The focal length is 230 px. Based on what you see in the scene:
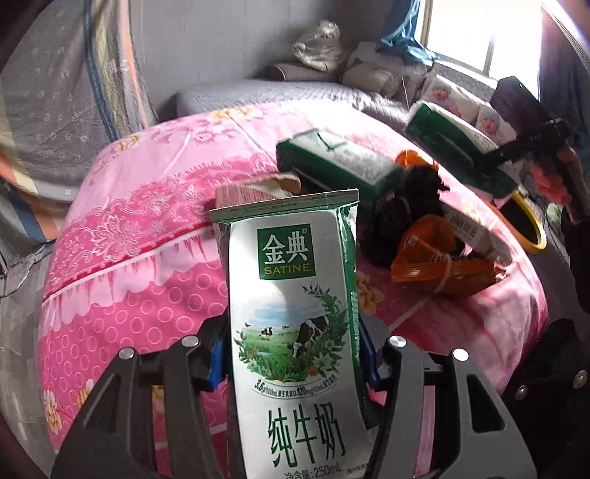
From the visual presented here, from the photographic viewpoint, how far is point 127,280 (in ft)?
0.582

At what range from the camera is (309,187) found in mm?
273

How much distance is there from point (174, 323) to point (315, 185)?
8.28 inches

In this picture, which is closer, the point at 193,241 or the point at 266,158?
the point at 193,241

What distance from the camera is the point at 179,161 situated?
1.042 feet

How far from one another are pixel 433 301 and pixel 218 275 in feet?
0.657

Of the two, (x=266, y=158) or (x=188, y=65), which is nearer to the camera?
(x=266, y=158)

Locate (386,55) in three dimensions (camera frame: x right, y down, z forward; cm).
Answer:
(76.6, -153.8, 130.6)

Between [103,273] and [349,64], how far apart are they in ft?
7.419

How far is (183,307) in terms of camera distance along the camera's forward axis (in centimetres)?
16.8

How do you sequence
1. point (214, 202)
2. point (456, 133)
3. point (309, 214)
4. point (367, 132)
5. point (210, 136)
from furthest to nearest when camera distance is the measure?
point (367, 132), point (210, 136), point (214, 202), point (456, 133), point (309, 214)

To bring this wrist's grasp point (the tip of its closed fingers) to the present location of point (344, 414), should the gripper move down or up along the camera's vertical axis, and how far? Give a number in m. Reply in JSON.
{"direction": "down", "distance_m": 0.028}

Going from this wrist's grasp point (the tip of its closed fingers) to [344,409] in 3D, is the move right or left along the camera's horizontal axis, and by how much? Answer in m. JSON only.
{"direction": "right", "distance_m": 0.018}

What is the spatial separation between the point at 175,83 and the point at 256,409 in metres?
1.948

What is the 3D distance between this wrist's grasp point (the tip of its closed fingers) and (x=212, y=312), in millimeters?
81

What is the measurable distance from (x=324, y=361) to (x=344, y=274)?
3.5cm

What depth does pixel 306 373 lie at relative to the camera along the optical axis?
72mm

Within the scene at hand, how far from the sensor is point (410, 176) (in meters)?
0.202

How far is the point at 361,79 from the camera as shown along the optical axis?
4.658ft

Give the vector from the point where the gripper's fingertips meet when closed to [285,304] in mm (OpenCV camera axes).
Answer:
(-4, -9, -45)

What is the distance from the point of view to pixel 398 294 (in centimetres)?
18.7

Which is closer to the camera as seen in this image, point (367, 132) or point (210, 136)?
point (210, 136)

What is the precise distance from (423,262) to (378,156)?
146mm

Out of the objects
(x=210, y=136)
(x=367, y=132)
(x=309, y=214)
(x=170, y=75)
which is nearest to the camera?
(x=309, y=214)

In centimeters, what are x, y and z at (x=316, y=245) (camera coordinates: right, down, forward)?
(0.9, 0.3, 9.4)

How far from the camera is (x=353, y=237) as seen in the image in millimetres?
103

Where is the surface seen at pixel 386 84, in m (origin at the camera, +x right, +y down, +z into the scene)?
(0.687, -1.164, 1.313)
